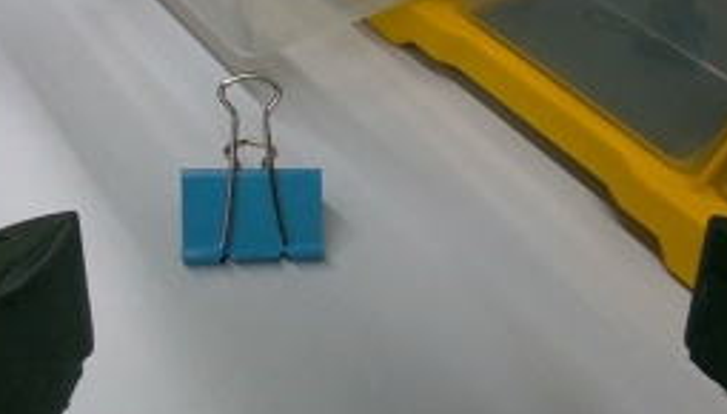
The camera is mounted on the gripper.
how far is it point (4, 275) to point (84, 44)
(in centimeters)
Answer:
Somewhere around 20.6cm.
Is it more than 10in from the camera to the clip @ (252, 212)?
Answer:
No
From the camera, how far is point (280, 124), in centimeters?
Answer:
That's 23.0cm.
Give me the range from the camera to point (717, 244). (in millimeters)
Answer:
Approximately 86mm.
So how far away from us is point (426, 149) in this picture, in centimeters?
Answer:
Maybe 23.2cm.
